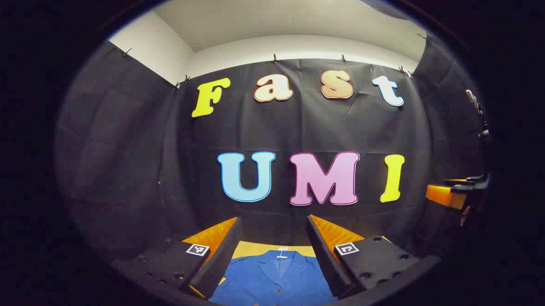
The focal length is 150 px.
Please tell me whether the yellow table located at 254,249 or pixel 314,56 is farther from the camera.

Pixel 314,56.

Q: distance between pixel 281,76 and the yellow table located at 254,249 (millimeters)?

Close to 1191 mm.

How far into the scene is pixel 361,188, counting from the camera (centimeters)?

Maybe 61.6 cm.

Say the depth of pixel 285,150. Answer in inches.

29.7 in.

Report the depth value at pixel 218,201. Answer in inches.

Roughly 32.4 in from the viewpoint.

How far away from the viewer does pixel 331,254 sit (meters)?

Roughly 0.064 m from the viewpoint.

